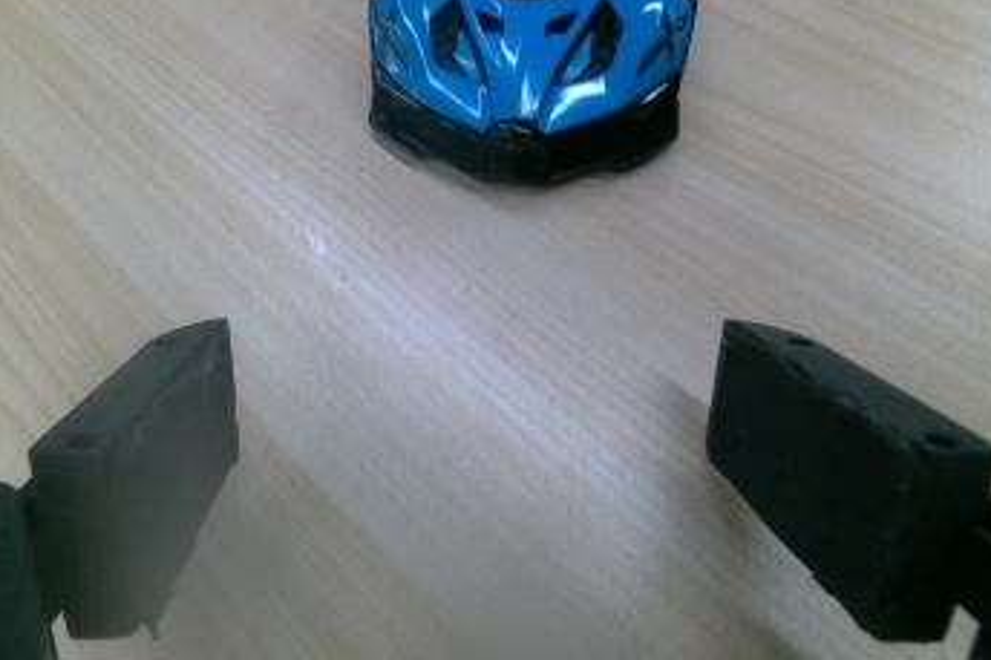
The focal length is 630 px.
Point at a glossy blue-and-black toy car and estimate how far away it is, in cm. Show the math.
Position in the image: (531, 56)
Opposite edges: (373, 74), (681, 74)
Size in the image = 681 - 373 = 308 px
Actual size ≈ 6.2 cm
Distance from the camera = focal length * actual size / size in the image = 630 * 6.2 / 308 = 12.7 cm
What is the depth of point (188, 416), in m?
0.079
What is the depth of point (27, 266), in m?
0.139
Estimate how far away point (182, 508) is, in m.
0.077
